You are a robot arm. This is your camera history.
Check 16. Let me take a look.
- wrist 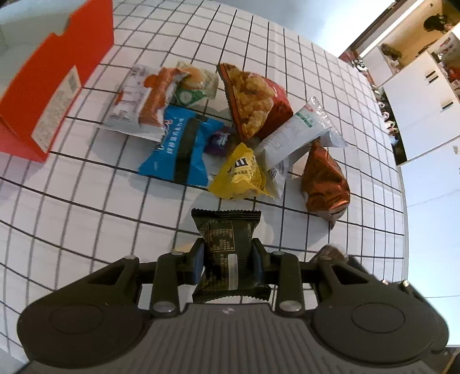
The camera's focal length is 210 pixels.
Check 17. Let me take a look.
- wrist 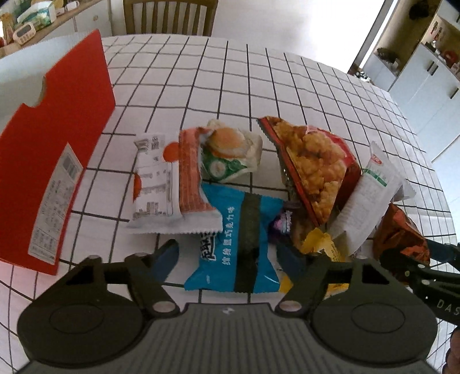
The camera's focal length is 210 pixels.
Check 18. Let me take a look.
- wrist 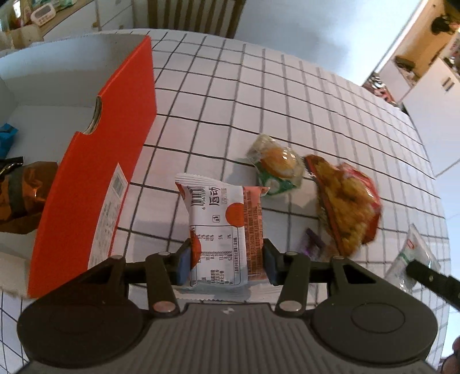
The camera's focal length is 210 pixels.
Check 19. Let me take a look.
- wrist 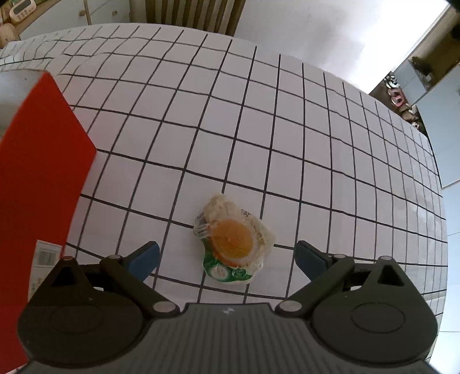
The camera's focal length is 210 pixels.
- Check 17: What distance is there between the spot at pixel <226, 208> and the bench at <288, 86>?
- 234 millimetres
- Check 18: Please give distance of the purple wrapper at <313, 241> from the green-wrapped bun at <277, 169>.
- 81 millimetres
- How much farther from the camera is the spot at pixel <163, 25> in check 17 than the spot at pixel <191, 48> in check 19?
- 478 millimetres
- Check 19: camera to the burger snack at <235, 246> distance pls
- 141 millimetres
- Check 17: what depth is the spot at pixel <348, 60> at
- 855 millimetres
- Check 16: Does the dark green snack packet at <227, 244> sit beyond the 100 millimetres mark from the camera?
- yes
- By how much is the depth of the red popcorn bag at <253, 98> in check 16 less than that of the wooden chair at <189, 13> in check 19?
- 438 millimetres
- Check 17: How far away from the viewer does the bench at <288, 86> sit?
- 285 millimetres
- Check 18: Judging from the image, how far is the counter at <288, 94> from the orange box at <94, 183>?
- 276 millimetres
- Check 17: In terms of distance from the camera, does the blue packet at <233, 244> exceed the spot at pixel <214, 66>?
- no
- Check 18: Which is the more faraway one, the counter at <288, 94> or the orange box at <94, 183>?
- the counter
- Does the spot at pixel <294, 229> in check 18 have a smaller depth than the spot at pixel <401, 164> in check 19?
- yes
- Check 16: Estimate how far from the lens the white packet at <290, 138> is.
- 200 millimetres
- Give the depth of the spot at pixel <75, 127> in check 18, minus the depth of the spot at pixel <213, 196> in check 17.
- 44 millimetres
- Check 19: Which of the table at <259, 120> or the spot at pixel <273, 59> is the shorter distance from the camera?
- the table at <259, 120>
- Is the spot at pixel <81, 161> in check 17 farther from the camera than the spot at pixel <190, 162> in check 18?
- no
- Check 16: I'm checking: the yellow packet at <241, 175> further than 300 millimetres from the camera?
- no
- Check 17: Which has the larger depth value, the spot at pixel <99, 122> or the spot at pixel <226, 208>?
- the spot at pixel <99, 122>
